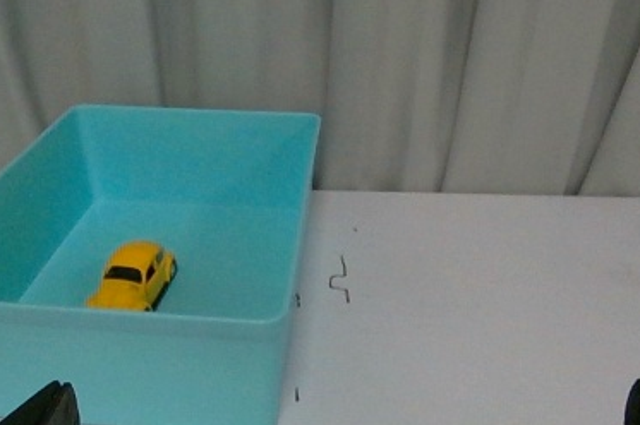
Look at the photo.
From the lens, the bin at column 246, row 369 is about 38 centimetres away.
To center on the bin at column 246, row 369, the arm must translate left.
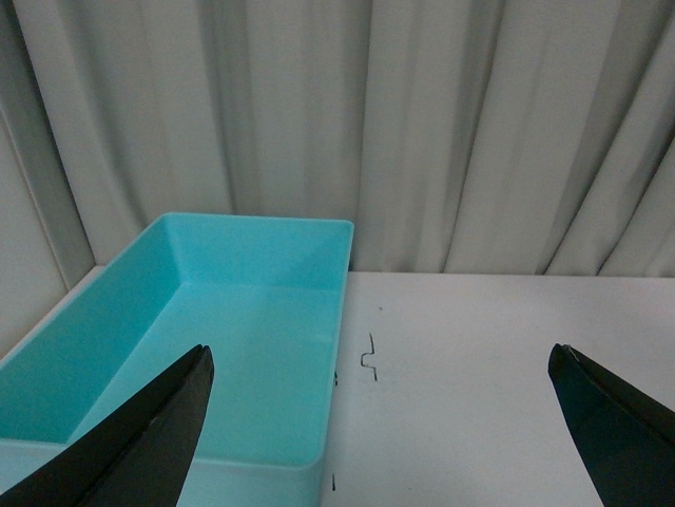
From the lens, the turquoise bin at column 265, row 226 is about 51 centimetres away.
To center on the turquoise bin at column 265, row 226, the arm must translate left.
